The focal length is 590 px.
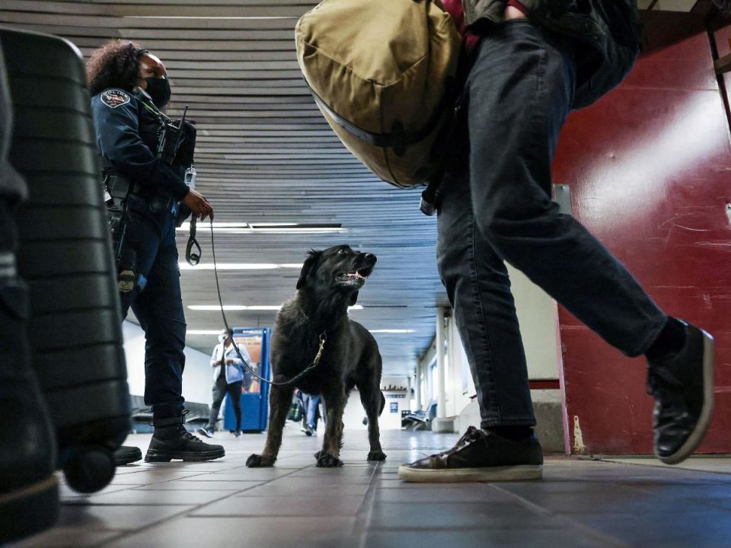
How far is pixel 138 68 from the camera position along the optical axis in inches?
115

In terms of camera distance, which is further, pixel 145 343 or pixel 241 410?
pixel 241 410

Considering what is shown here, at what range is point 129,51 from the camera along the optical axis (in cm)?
292

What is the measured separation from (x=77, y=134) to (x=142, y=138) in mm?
1848

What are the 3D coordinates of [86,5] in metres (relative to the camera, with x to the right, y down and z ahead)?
(-2.20, -2.11, 4.70)

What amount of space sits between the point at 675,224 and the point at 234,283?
36.6 ft

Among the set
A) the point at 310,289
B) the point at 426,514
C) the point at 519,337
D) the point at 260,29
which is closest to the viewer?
the point at 426,514

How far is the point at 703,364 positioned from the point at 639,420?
1.85 meters

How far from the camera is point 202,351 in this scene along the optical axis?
2452cm

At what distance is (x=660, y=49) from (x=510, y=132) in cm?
264

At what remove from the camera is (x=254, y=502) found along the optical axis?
3.87 feet

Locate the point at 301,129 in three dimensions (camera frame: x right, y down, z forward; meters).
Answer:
(-0.70, -1.58, 6.48)

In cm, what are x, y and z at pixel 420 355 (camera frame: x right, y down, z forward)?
(237, 350, 2519)

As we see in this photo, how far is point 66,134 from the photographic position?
104cm

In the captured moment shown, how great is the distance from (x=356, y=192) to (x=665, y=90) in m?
5.04

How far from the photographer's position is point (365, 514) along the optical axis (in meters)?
0.99

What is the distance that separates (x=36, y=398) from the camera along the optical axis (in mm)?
726

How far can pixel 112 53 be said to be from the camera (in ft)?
9.49

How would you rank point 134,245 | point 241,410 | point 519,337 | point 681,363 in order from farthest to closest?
point 241,410 → point 134,245 → point 519,337 → point 681,363

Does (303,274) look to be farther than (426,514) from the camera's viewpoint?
Yes

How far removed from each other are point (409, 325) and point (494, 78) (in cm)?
1699

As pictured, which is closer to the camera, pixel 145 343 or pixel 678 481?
pixel 678 481

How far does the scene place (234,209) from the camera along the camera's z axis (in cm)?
874
